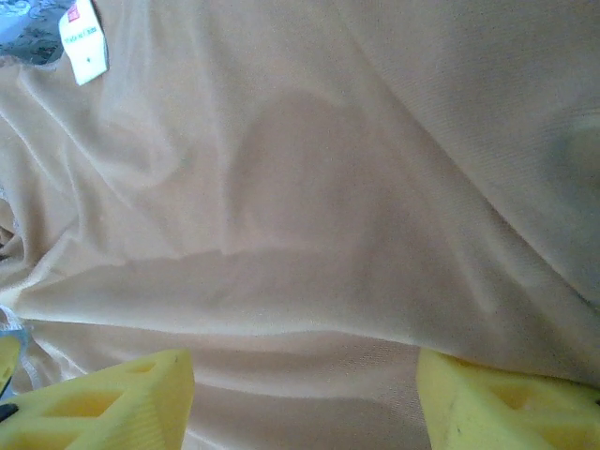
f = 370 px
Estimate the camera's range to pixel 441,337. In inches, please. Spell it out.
Four inches
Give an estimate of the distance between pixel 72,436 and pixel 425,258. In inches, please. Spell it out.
Three inches
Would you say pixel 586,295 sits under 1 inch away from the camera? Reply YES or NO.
NO
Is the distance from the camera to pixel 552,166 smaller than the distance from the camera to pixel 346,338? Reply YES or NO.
YES
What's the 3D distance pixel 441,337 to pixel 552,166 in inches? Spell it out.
Two inches
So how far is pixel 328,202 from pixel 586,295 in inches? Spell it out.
Three inches
